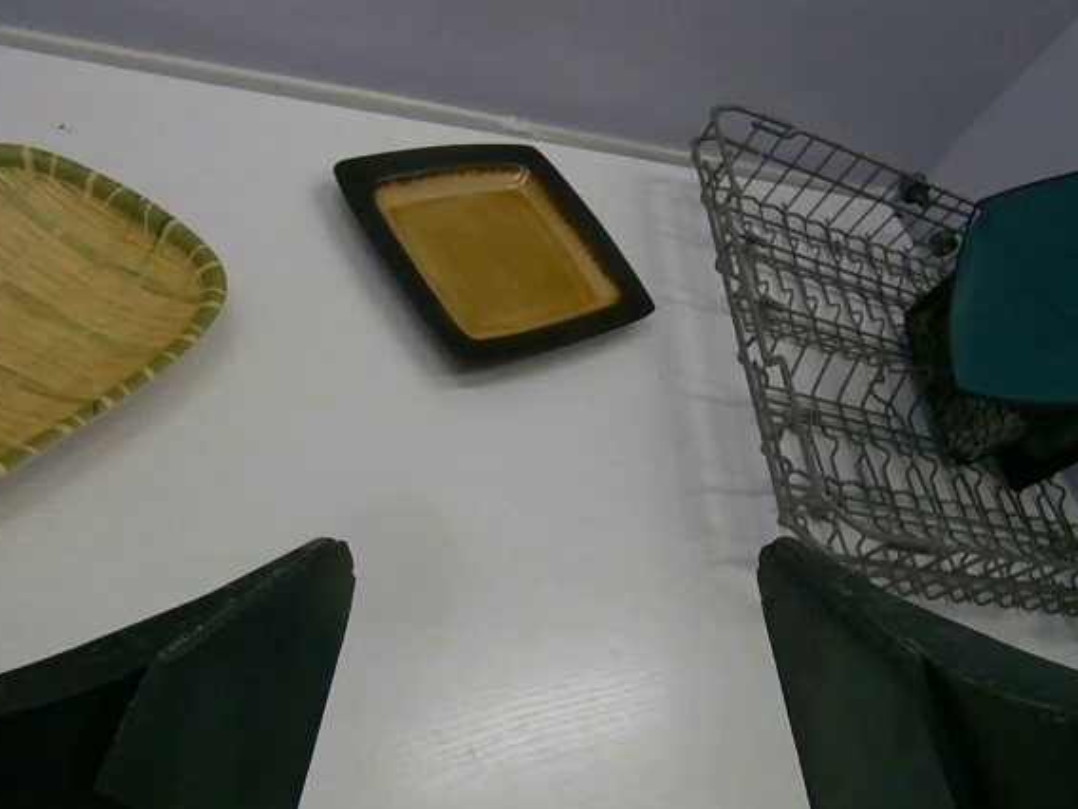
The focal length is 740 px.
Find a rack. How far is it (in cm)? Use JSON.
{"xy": [834, 238], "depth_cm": 80.0}
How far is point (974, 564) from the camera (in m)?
0.602
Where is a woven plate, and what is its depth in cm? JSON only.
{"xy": [95, 285], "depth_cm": 41.3}
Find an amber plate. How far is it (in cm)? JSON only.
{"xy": [496, 251], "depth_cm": 57.0}
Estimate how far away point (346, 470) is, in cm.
43.5
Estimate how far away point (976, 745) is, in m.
0.069
